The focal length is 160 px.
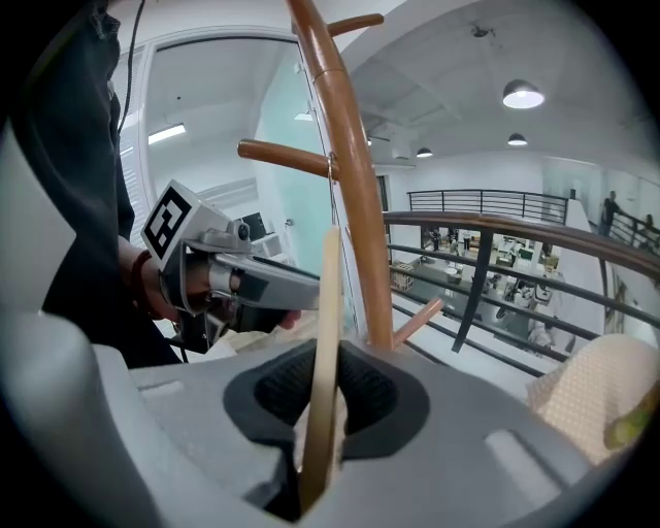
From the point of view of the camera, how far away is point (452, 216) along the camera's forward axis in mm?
651

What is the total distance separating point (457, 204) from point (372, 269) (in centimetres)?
721.7

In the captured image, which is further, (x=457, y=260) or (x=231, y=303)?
(x=457, y=260)

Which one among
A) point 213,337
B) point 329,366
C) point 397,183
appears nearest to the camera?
point 329,366

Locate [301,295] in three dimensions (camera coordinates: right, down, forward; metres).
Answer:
(-0.024, 0.026, 0.129)

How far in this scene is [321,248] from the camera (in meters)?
1.336

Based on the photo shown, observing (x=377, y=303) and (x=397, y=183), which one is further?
(x=397, y=183)

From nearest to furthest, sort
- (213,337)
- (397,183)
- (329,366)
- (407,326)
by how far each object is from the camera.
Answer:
(329,366)
(213,337)
(407,326)
(397,183)

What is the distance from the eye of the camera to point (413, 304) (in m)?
1.404

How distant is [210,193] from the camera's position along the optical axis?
2808 millimetres

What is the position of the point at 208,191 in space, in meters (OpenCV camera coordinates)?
(-2.679, -1.611, 2.755)

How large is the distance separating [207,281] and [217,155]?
431.5 cm

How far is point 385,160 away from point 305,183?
517.2 centimetres

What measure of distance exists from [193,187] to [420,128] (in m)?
6.409

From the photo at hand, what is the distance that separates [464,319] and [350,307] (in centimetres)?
85.8

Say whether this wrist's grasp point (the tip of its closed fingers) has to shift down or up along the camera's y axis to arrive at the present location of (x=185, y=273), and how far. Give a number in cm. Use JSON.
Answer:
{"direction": "up", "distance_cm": 4.5}

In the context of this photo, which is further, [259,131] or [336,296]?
[259,131]

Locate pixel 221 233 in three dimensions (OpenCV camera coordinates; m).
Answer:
(-0.107, -0.030, 0.134)

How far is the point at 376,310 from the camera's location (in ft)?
0.530

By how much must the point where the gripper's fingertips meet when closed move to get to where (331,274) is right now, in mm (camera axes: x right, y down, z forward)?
(8, -45, 9)

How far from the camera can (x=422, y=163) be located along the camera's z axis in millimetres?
5197

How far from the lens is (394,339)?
19.4 cm

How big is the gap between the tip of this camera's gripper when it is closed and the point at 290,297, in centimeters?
4.2

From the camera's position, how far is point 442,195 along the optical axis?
518.1 centimetres

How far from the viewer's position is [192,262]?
111mm

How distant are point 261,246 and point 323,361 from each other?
317.3 centimetres

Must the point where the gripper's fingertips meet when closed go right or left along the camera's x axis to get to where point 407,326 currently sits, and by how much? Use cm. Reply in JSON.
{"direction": "right", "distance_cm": 11.5}
